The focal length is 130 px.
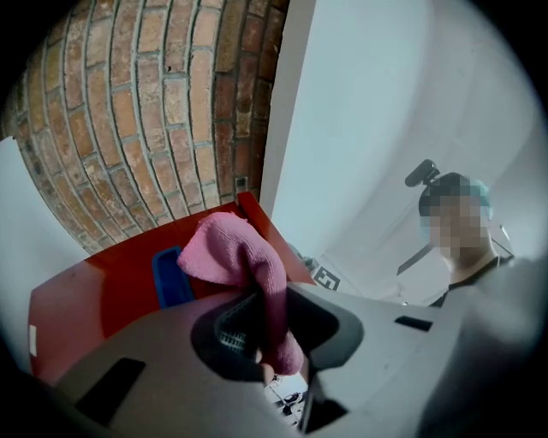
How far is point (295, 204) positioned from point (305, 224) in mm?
234

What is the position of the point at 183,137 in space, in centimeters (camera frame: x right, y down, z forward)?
(-21.9, -20.9, 25.4)

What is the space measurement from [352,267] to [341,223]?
1.359m

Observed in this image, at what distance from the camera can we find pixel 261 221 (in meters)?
0.168

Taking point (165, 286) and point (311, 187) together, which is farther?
point (311, 187)

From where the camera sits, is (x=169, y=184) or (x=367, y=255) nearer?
(x=169, y=184)

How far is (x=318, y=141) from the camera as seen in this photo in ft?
1.084

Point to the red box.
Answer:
(103, 287)

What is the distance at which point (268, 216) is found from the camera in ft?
1.561

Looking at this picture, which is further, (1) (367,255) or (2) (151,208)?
(1) (367,255)

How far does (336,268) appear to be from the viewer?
2.056 metres

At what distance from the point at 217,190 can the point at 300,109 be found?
1.128ft

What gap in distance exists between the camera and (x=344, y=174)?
579mm

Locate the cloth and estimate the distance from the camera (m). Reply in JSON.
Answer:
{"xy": [244, 257], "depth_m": 0.103}

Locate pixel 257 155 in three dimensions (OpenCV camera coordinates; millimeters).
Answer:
(-47, -224, 414)

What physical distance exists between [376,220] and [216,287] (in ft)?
6.928

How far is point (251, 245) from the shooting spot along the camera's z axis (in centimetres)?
9.8

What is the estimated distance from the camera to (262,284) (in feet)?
0.301

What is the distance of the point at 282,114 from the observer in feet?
0.846
